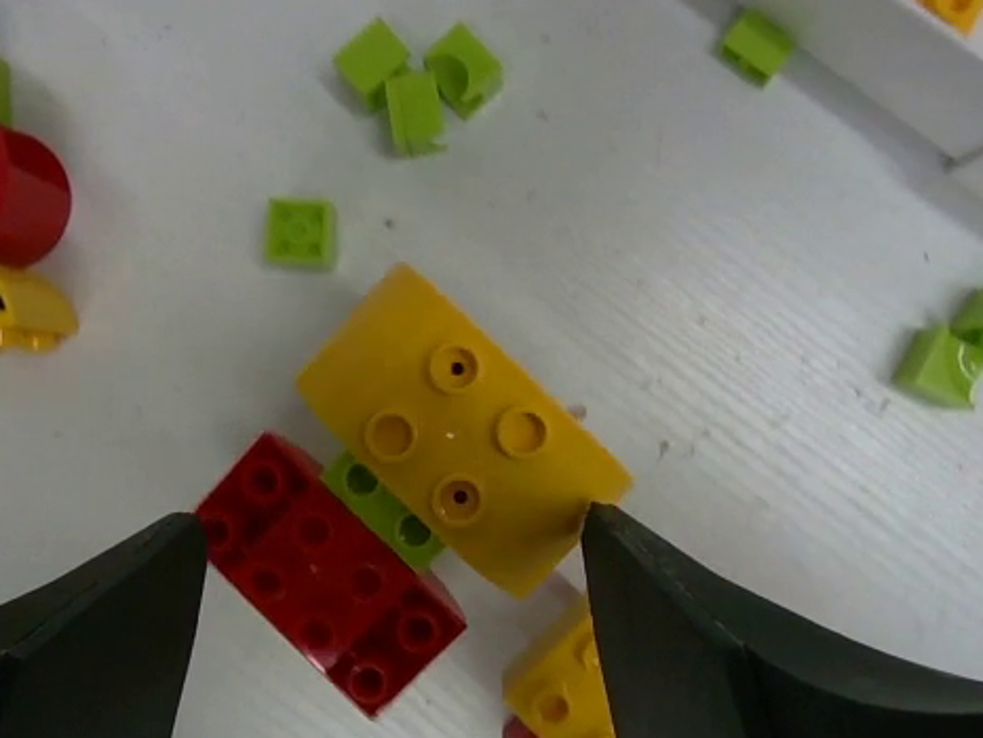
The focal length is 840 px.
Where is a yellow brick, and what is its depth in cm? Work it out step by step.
Location: (420, 393)
Edges: (399, 496), (520, 369)
Apparent size = sqrt((520 - 399)^2 + (496 - 369)^2) = 175 px
Real size ≈ 3.1 cm
Distance = focal length * real size / apparent size = 840 * 3.1 / 175 = 14.9 cm
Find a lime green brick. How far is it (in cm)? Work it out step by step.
Location: (467, 70)
Edges: (437, 41), (488, 99)
Apparent size = sqrt((488 - 437)^2 + (99 - 41)^2) = 77 px
Real size ≈ 1.9 cm
Distance = focal length * real size / apparent size = 840 * 1.9 / 77 = 20.7 cm
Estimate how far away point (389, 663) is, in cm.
18.8
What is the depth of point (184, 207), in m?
0.226
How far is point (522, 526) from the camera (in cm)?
15.0
